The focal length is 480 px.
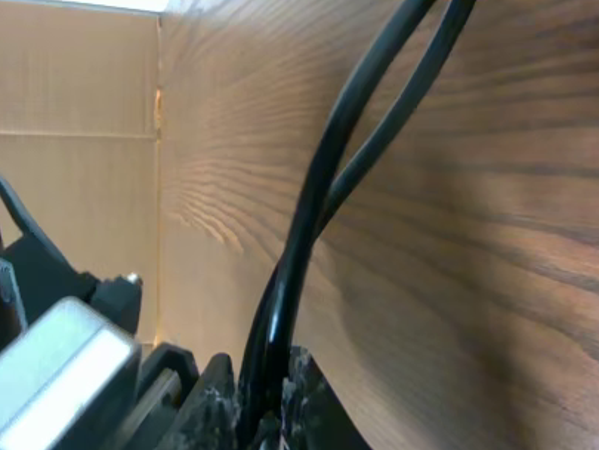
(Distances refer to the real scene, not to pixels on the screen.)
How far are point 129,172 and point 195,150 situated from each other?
31.9cm

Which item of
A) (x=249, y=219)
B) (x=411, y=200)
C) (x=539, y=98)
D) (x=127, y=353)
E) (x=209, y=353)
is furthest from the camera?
(x=209, y=353)

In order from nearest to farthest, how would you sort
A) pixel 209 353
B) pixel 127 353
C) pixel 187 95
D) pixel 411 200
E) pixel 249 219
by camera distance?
pixel 127 353
pixel 411 200
pixel 249 219
pixel 209 353
pixel 187 95

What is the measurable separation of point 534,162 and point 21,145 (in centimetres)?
78.0

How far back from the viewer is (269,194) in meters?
0.332

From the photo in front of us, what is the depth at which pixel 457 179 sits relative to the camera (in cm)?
16.8

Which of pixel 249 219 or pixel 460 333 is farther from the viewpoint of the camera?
pixel 249 219

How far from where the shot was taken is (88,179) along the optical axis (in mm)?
782

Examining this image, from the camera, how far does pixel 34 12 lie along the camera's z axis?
70.6cm

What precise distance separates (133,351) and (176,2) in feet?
2.208

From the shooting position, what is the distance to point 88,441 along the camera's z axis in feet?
0.352

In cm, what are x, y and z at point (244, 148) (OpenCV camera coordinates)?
(-4.5, -6.1, 38.4)

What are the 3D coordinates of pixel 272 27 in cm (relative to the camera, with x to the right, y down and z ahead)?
(-1.8, -13.3, 32.1)

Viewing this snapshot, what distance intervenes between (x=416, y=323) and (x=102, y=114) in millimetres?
734

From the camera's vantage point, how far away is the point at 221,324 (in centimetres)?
45.9

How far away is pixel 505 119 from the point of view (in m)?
0.150

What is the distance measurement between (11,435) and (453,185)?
0.481 feet

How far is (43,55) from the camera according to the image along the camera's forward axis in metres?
0.720

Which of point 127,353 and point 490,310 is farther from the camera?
point 490,310

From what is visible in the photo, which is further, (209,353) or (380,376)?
(209,353)

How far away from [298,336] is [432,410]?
12.1 cm

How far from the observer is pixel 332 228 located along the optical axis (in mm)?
250

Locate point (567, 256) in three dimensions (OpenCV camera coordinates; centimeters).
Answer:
(6.9, 0.8, 13.3)
